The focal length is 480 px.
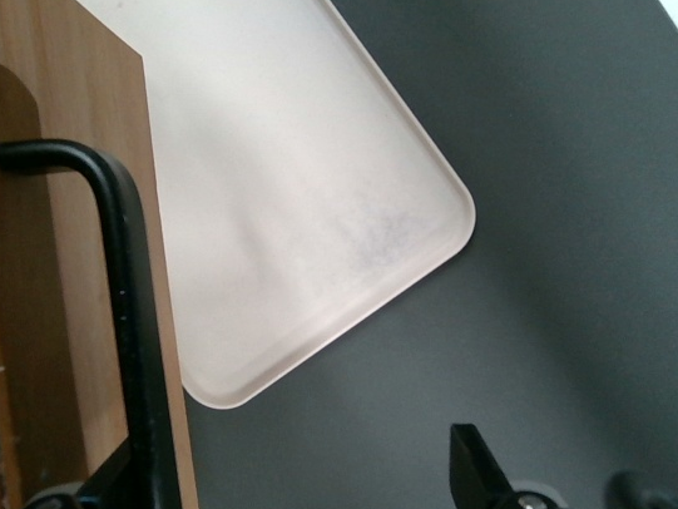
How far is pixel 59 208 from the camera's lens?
0.482 feet

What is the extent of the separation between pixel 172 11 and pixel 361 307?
273 millimetres

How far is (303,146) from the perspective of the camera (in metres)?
0.375

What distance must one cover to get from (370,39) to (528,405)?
0.306m

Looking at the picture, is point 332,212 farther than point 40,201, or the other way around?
point 332,212

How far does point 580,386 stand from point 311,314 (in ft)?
0.710

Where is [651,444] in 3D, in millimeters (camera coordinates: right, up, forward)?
(242, -147, 370)

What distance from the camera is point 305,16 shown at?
369 millimetres

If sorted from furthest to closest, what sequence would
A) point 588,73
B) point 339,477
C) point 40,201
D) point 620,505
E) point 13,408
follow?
point 339,477, point 588,73, point 40,201, point 13,408, point 620,505

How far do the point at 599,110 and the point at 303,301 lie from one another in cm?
26.3

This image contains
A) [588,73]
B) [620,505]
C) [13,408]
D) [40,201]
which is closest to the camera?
[620,505]

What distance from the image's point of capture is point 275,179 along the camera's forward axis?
1.239 ft

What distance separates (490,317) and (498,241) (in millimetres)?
59

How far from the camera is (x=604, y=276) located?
365mm

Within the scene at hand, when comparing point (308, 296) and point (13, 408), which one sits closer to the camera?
point (13, 408)

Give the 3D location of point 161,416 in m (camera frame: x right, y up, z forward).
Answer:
(-0.045, -0.041, 0.120)

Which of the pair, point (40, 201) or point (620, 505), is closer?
point (620, 505)

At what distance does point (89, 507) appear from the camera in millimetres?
102

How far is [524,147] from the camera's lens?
0.364 m

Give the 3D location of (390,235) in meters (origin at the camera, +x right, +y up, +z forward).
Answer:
(0.039, 0.015, 0.374)

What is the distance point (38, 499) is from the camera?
3.80 inches

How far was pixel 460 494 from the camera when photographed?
0.405ft

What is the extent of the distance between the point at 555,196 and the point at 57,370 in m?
0.343
